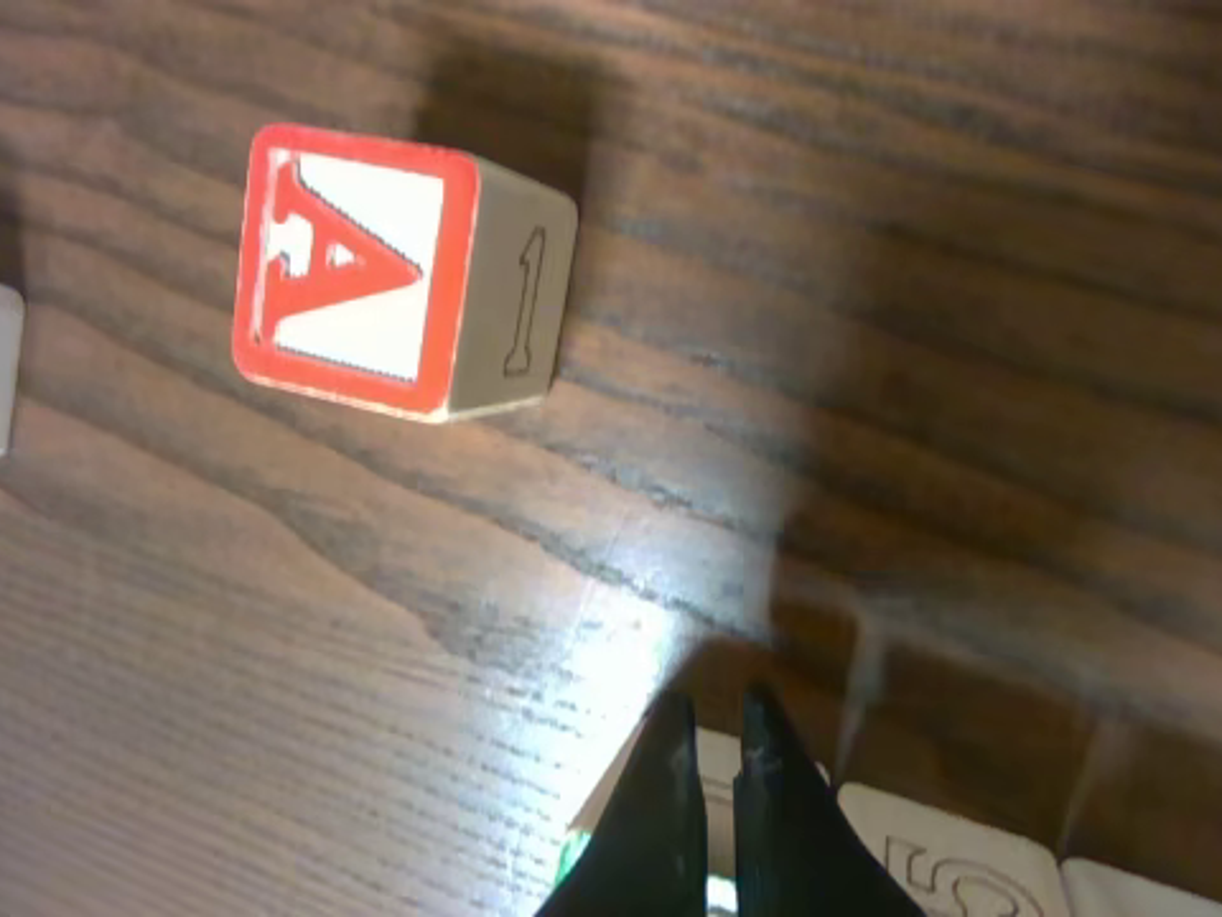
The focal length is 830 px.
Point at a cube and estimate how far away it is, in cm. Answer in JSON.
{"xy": [406, 245], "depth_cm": 9.1}
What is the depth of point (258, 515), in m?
0.14
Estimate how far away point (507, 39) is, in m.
0.12
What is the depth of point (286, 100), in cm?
12.5
